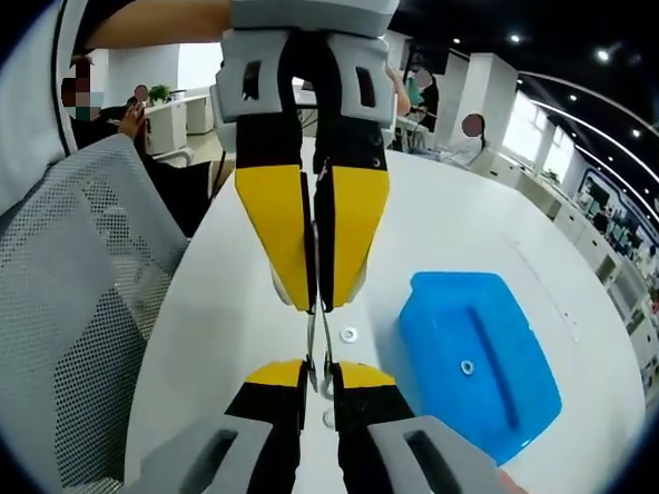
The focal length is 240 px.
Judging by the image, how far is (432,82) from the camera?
5.542 feet

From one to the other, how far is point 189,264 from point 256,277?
79 mm

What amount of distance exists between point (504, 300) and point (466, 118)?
2.272 metres

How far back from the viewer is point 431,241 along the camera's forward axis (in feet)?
1.085

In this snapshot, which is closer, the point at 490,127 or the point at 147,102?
the point at 147,102

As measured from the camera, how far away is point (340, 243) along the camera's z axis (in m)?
0.074

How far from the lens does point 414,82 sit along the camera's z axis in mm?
1482

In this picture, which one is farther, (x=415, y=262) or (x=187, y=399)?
(x=415, y=262)

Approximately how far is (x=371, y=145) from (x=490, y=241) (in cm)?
41.6

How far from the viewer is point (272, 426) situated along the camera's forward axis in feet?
0.167

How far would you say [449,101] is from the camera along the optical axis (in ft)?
10.934

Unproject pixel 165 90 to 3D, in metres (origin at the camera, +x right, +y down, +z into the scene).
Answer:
(-2.358, -2.322, 2.228)

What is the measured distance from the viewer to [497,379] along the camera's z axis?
0.528 feet

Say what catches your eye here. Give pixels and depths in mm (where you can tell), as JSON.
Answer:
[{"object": "washer", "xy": [350, 335], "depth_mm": 192}, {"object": "desk", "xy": [226, 339], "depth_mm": 168}, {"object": "container", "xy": [525, 357]}]

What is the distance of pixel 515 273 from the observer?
312mm

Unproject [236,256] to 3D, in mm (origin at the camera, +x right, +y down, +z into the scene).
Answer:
(-101, 10, 244)

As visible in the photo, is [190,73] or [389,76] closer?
[389,76]

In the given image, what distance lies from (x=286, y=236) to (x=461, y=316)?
23.3 cm
